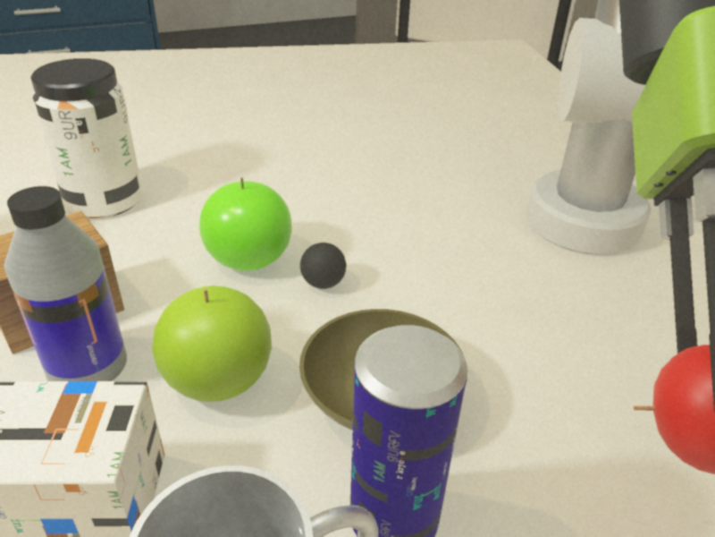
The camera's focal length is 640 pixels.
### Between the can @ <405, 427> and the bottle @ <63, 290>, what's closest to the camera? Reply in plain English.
The can is closer.

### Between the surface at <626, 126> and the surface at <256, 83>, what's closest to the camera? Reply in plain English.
The surface at <626, 126> is closer.

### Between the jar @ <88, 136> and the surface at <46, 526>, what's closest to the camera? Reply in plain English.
The surface at <46, 526> is closer.

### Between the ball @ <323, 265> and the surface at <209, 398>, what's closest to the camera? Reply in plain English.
The surface at <209, 398> is closer.

